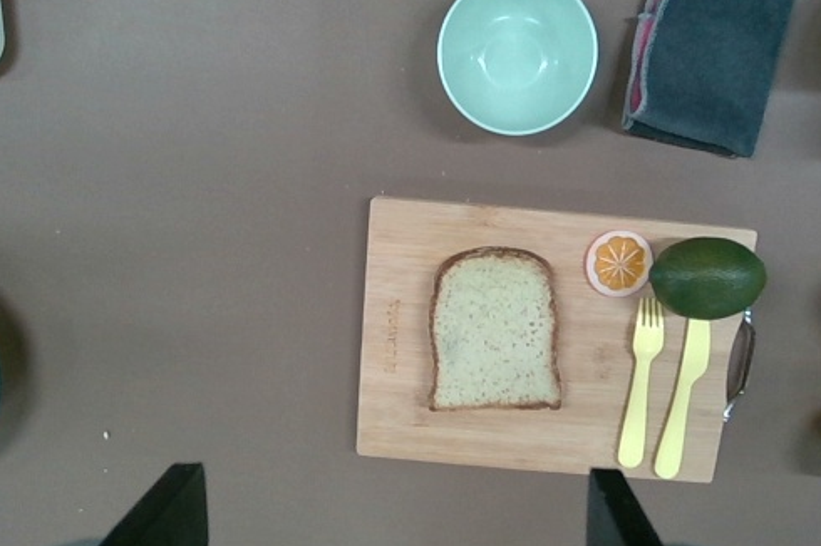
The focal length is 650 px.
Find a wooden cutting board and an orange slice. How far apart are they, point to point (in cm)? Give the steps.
Wooden cutting board: at (414, 235), depth ≈ 55.5 cm
Orange slice: at (619, 257), depth ≈ 55.1 cm
Gap across the image ≈ 17.5 cm
Depth gap = 55.5 − 55.1 = 0.4 cm
Straight-line distance = √(gap across the image² + depth gap²) = √(17.5² + 0.4²) = 17.5 cm
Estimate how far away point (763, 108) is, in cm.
52.7
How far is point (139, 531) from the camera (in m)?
0.119
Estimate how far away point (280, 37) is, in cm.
54.0
